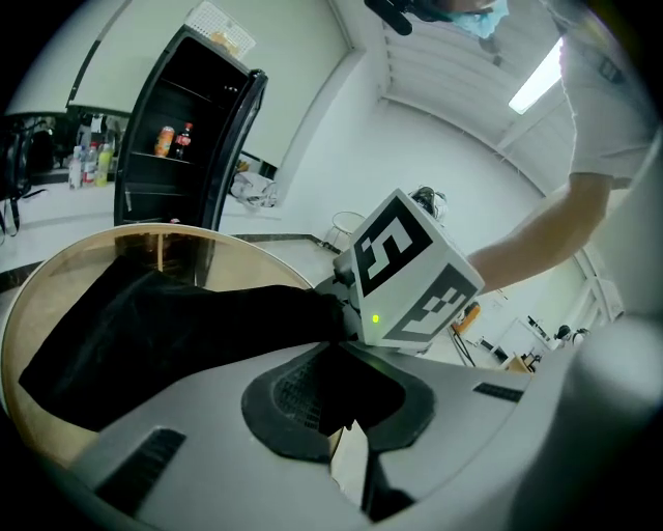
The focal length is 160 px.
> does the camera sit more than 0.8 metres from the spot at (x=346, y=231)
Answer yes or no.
yes
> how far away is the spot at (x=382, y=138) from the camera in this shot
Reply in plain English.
Its depth is about 1.96 metres.
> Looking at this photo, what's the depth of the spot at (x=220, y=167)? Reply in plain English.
Somewhere near 0.49 metres.
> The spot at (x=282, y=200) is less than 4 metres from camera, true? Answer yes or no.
yes
